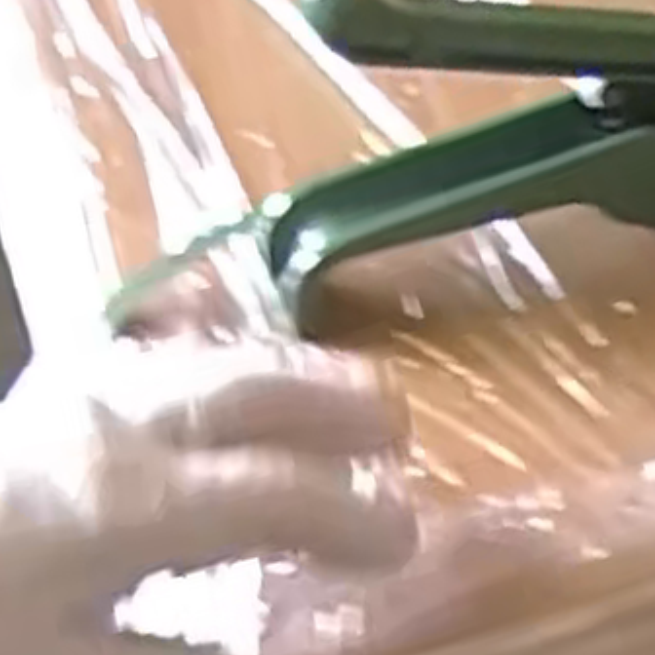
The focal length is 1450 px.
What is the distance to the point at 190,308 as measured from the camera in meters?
0.520

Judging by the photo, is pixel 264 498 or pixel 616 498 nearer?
pixel 264 498

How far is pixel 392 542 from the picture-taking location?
0.372 meters

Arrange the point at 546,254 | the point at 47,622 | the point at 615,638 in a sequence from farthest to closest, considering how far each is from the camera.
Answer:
the point at 546,254 > the point at 615,638 > the point at 47,622

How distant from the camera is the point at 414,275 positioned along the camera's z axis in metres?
0.529

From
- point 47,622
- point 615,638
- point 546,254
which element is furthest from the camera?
point 546,254

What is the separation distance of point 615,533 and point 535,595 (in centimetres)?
3.2

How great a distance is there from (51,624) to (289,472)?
65mm

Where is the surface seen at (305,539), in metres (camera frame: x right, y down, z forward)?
(-0.005, 0.052, 0.360)

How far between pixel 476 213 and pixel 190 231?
10.8 cm

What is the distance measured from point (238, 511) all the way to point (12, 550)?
5.5 cm

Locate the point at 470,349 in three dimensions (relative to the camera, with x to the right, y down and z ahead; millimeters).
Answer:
(49, 8, 499)

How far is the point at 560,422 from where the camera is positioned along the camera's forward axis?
462 millimetres

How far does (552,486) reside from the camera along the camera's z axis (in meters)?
0.444

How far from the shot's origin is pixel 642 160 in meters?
0.499

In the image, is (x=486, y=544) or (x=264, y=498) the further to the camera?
(x=486, y=544)

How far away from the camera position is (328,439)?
38.4 centimetres

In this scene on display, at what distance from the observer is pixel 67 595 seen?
1.081 feet

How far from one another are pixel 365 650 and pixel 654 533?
0.305 feet

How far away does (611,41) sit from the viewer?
1.543 ft

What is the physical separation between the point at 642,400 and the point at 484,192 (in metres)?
0.088

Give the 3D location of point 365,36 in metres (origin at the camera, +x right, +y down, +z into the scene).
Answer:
(0.012, -0.090, 0.441)
